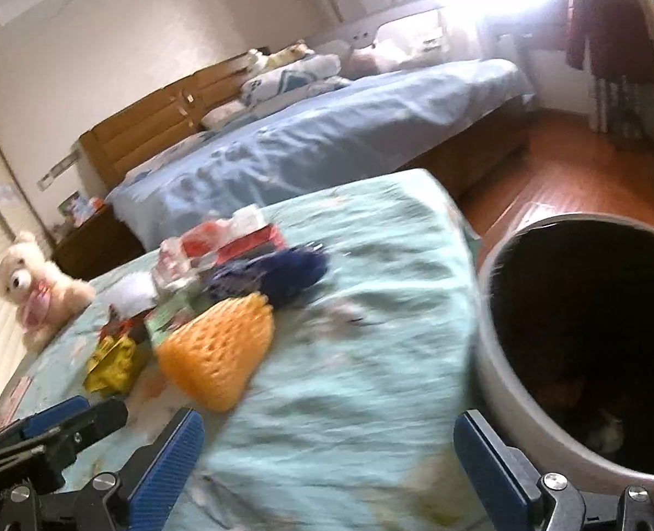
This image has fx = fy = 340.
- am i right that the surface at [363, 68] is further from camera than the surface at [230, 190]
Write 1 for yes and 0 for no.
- 1
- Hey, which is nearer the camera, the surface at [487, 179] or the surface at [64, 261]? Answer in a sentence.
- Weighing the surface at [487, 179] against the surface at [64, 261] for camera distance, the nearer is the surface at [487, 179].
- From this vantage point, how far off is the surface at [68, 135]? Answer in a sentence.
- Seen from the camera, the surface at [68, 135] lies at a depth of 185 cm.
